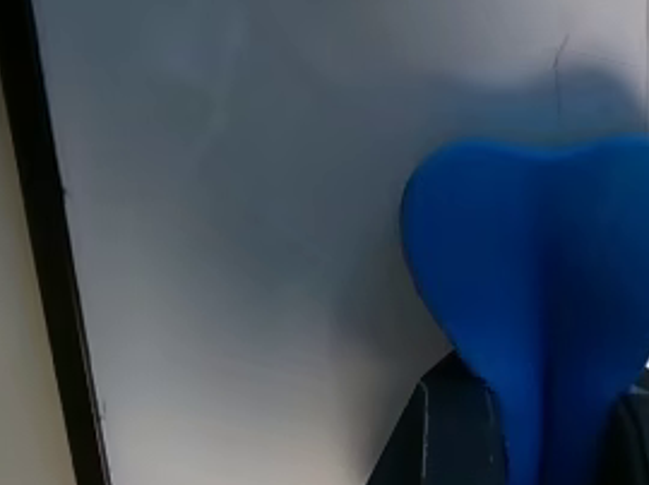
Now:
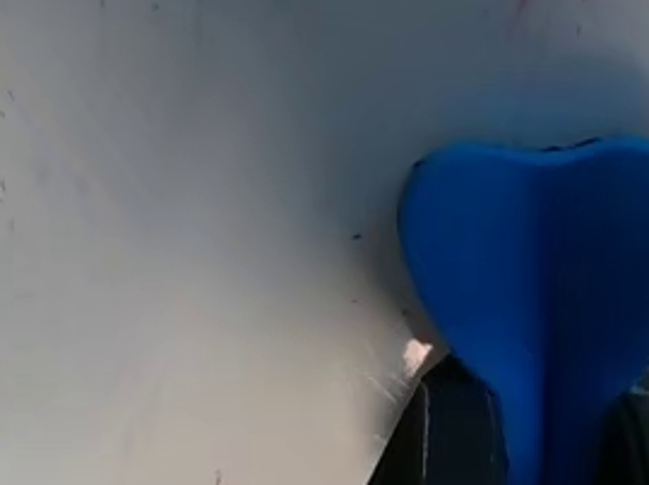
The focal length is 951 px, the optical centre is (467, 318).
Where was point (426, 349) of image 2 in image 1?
out of view
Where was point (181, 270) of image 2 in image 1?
hidden
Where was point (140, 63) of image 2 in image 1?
hidden
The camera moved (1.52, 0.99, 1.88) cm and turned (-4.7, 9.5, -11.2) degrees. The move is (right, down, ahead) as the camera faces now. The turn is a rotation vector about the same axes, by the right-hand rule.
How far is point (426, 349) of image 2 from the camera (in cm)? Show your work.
Match in image 1: out of view, so can't triangulate
Depth by eye: about 13.5 cm
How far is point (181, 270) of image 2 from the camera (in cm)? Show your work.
Match in image 1: hidden, so can't triangulate
Depth by eye: about 12.0 cm
